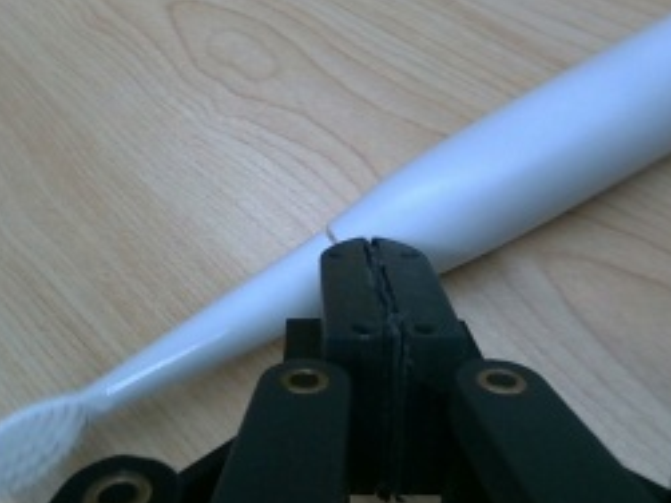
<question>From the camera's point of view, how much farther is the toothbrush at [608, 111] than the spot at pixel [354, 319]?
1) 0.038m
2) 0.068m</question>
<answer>1</answer>
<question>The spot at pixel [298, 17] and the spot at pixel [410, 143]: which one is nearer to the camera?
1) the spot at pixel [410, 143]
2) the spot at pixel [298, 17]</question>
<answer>1</answer>
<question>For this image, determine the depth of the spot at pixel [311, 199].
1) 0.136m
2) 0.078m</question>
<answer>1</answer>
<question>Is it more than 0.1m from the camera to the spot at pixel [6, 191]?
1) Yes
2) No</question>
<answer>1</answer>
